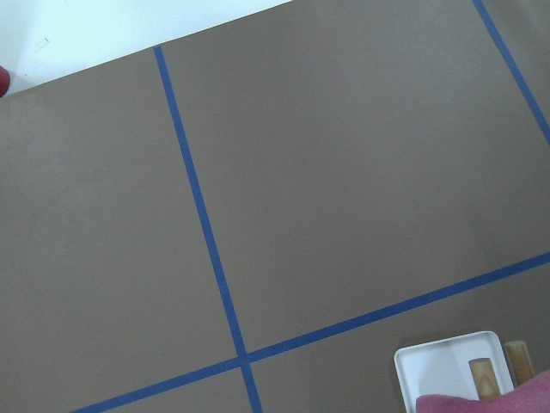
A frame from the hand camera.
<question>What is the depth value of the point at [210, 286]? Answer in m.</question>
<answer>0.438 m</answer>
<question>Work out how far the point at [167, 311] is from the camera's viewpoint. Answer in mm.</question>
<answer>435 mm</answer>
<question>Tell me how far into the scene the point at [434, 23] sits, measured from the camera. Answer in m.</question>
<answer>0.492 m</answer>
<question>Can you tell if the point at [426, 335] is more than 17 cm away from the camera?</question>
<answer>yes</answer>
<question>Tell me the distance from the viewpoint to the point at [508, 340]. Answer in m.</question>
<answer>0.404 m</answer>
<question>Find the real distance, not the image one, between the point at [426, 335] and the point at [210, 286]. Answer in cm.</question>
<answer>23.3 cm</answer>
